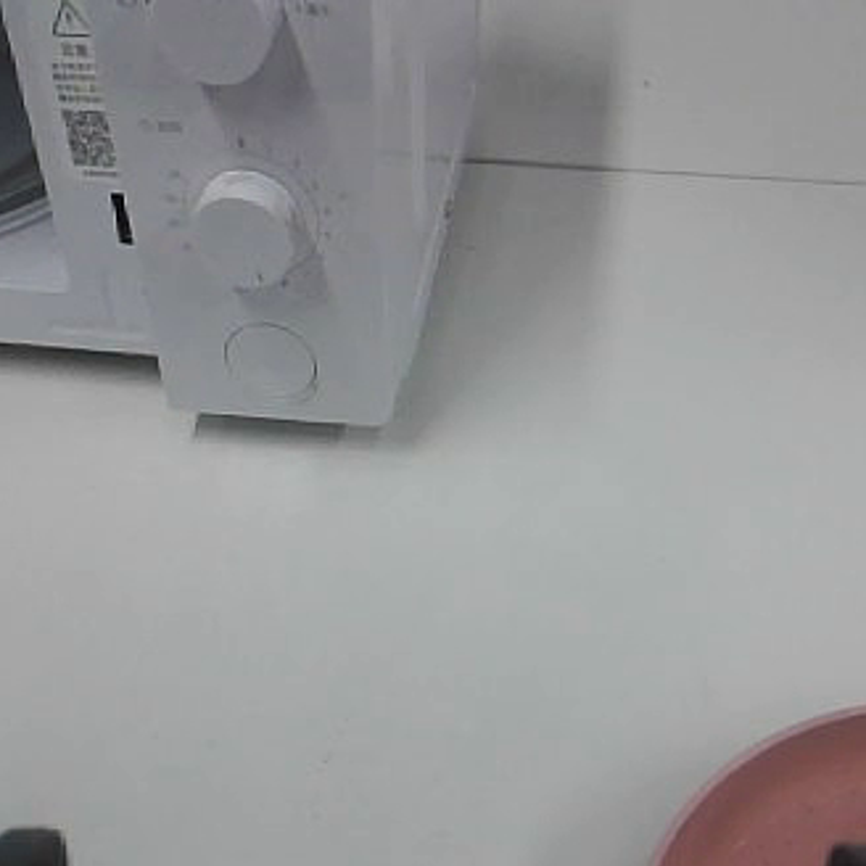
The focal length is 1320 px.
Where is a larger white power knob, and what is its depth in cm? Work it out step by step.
Pixel: (246, 223)
Endpoints: (207, 187), (289, 269)
Size in pixels = sqrt((289 - 207)^2 + (269 - 187)^2) = 116 px
Actual size ≈ 3.8 cm
Distance = focal length * actual size / size in pixels = 1320 * 3.8 / 116 = 43.2 cm
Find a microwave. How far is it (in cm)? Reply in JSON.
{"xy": [204, 186], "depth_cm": 45.6}
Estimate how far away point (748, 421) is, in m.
0.54
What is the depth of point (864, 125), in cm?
70.0
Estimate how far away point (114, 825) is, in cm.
41.4
